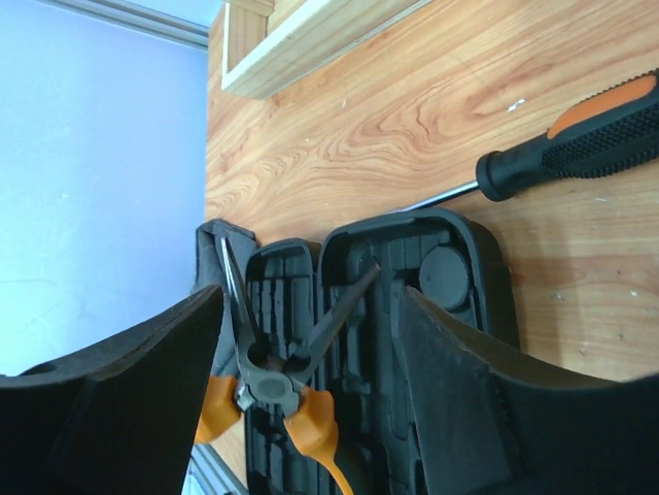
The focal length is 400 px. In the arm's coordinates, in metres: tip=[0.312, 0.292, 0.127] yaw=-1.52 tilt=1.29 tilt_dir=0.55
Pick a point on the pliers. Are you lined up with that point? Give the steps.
Pliers: at (273, 381)
Where the gripper would land if lowered vertically: (476, 298)
Gap right in the picture ≈ 0.000 m
Gap up in the picture ≈ -0.029 m
Picture right, in the arm's axes = (cos(yaw), sin(yaw)) = (cos(-1.52), sin(-1.52)) = (0.051, -0.999)
Picture up, in the arm's axes = (-sin(yaw), cos(yaw)) = (0.999, 0.051)
Move = gap right * picture right + gap up * picture up = 0.000 * (0.051, -0.999) + (-0.029) * (0.999, 0.051) = (-0.029, -0.001) m
Target = tip + move = (0.312, 0.292) + (-0.029, -0.001) = (0.283, 0.291) m
Length of the move = sqrt((-0.029)^2 + (-0.001)^2) = 0.029 m
Lined up (within 0.02 m)? 0.029 >= 0.02, so no
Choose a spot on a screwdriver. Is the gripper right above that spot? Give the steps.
Screwdriver: at (577, 149)
Where the gripper would land if lowered vertically: (476, 298)
Gap right in the picture ≈ 0.058 m
Gap up in the picture ≈ 0.056 m
Picture right, in the arm's axes = (cos(yaw), sin(yaw)) = (cos(-1.52), sin(-1.52)) = (0.051, -0.999)
Picture up, in the arm's axes = (-sin(yaw), cos(yaw)) = (0.999, 0.051)
Move = gap right * picture right + gap up * picture up = 0.058 * (0.051, -0.999) + 0.056 * (0.999, 0.051) = (0.059, -0.055) m
Target = tip + move = (0.312, 0.292) + (0.059, -0.055) = (0.371, 0.237) m
Length of the move = sqrt(0.059^2 + (-0.055)^2) = 0.081 m
Lined up (within 0.02 m)? 0.081 >= 0.02, so no
